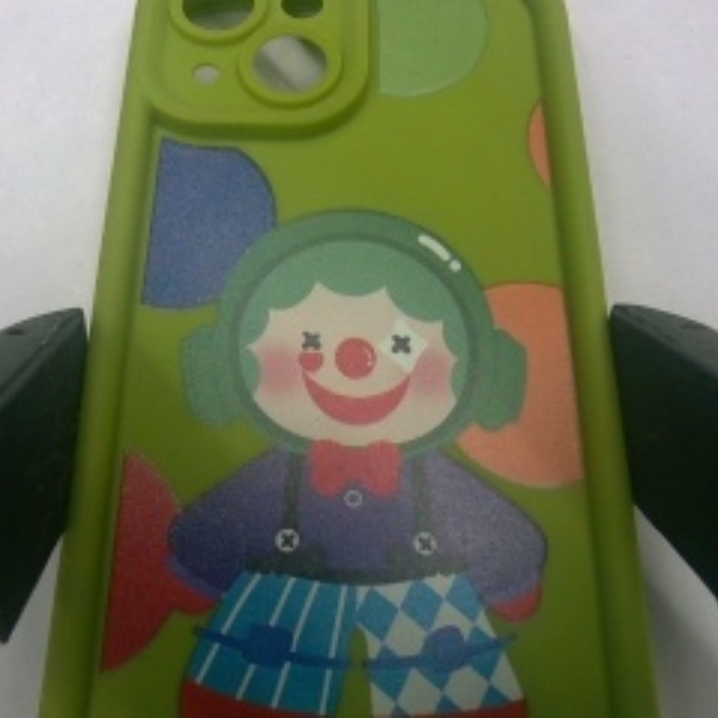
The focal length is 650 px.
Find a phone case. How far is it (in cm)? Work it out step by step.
Location: (348, 551)
Endpoints: (91, 359), (608, 359)
Span in the image = 608 − 91 = 517 px
Actual span ≈ 6.6 cm
Depth = focal length × actual span / span in the image = 650 × 6.6 / 517 = 8.3 cm
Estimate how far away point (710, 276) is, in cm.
10.9
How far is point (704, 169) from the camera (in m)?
0.12
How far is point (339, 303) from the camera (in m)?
0.09
